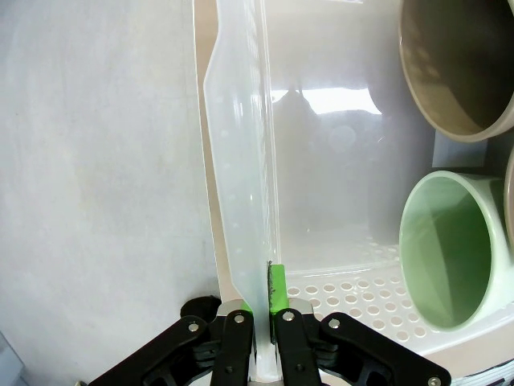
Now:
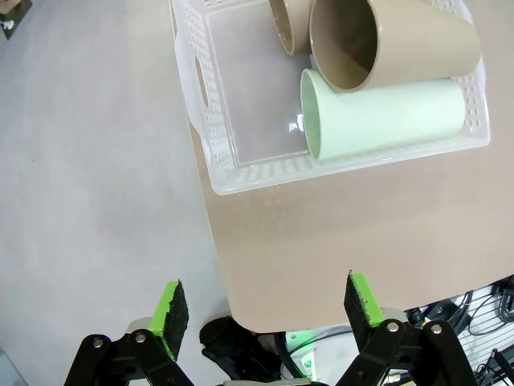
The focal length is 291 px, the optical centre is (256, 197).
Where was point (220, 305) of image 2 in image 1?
[206, 284]
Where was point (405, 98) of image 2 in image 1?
out of view
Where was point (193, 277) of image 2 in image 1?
[180, 253]
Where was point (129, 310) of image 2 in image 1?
[110, 279]
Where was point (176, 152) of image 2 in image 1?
[173, 120]
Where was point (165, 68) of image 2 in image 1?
[171, 23]
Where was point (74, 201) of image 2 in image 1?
[57, 161]
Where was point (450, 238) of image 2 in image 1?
[489, 334]
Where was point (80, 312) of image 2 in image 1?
[59, 275]
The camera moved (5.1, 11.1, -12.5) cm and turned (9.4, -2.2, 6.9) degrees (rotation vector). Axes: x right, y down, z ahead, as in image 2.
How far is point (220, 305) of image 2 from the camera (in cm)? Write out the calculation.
Match in image 1: (206, 284)
Lens distortion: too large to triangulate
Estimated depth ~ 137.7 cm
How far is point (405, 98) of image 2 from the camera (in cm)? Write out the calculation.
Match in image 1: out of view, so can't triangulate
Estimated depth ~ 21.9 cm
